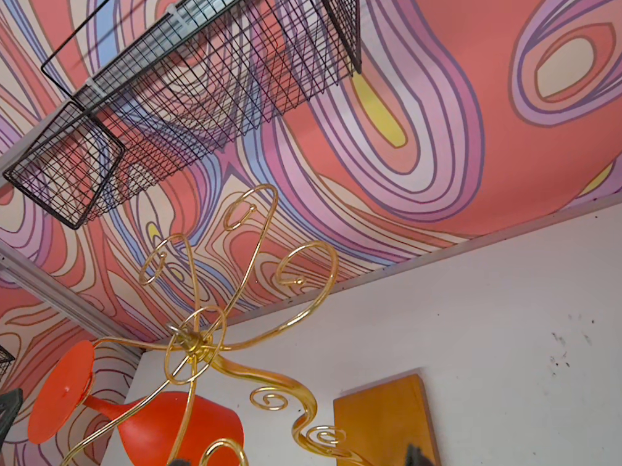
Of point [408, 406] and point [70, 143], the shallower in depth is point [408, 406].
In camera coordinates, point [345, 107] has a depth of 54 cm.
In this image, the depth of point [396, 339] is roughly 59 cm.
From where the picture was taken, point [539, 433] is about 43 cm away.
